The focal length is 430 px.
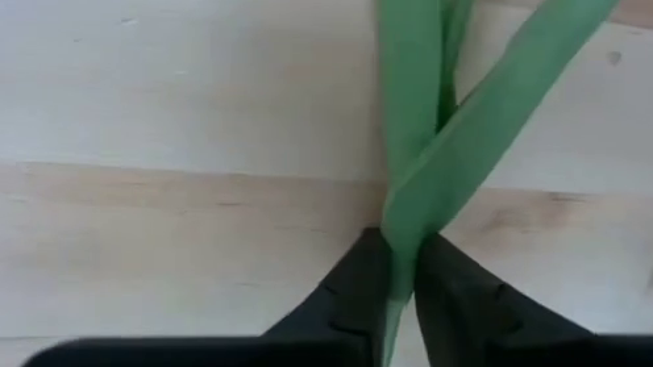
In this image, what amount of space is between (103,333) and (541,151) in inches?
4.96

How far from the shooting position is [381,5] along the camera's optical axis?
0.299ft

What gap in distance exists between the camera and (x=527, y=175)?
11.2 centimetres

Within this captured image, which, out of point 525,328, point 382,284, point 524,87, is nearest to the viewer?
point 525,328

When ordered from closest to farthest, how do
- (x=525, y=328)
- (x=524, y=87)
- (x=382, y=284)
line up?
(x=525, y=328) < (x=382, y=284) < (x=524, y=87)

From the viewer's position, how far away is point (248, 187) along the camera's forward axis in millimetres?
106

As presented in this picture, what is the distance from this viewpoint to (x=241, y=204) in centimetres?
10.8

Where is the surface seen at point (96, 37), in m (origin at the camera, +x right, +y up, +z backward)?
(-0.048, 0.031, -0.093)

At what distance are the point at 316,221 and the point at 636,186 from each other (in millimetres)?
92

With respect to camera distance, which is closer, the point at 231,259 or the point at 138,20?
the point at 138,20

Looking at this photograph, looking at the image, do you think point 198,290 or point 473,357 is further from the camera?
point 198,290

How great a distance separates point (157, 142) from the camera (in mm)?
101

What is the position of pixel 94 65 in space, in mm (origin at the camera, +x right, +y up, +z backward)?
(-50, 25, -94)

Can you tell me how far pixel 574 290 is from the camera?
4.96 inches

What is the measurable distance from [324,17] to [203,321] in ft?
0.278

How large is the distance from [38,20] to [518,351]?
0.106m

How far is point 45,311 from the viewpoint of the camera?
113 mm

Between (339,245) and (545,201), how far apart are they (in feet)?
0.193

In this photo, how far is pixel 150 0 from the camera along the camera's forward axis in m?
0.091

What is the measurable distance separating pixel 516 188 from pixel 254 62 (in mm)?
75

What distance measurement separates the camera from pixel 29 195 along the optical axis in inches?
4.06

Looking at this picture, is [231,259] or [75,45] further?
[231,259]

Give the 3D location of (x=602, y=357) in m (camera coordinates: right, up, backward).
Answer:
(0.023, -0.015, -0.034)
